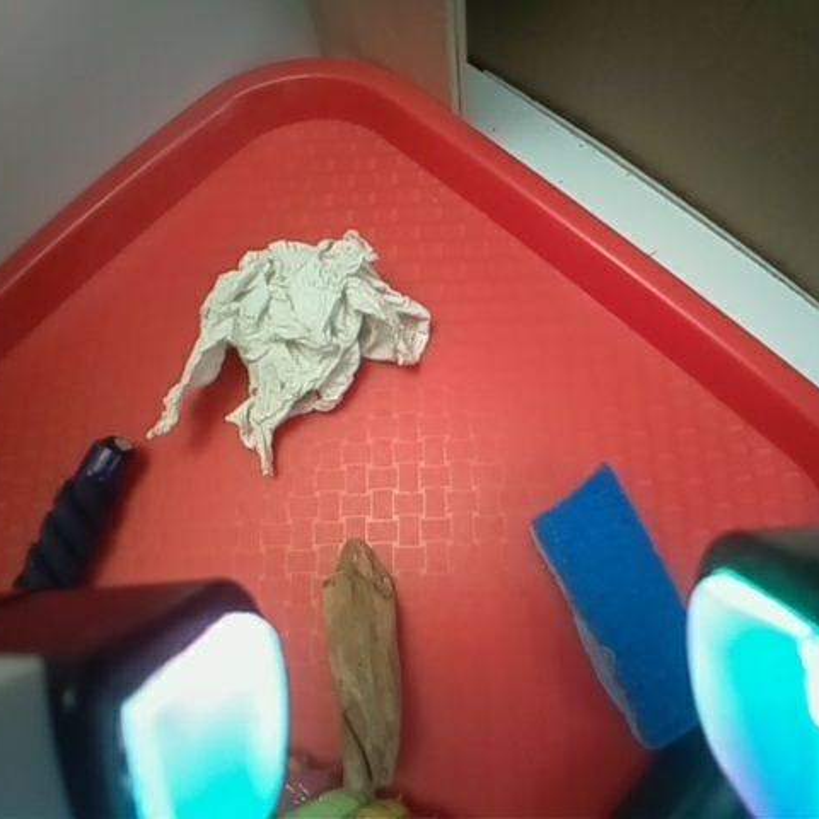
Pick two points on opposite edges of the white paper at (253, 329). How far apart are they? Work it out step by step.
Physical size ≈ 5.1 cm
Edge pixels: (216, 281), (315, 410)
Size in pixels = sqrt((315 - 216)^2 + (410 - 281)^2) = 163 px
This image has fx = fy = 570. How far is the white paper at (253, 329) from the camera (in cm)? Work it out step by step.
Depth = focal length * physical size / size in pixels = 570 * 5.1 / 163 = 17.8 cm
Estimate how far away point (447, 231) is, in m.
0.21
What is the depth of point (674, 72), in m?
0.18
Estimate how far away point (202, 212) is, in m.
0.21
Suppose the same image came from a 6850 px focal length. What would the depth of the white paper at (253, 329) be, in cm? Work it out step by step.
Depth = focal length * physical size / size in pixels = 6850 * 5.1 / 163 = 214.3 cm
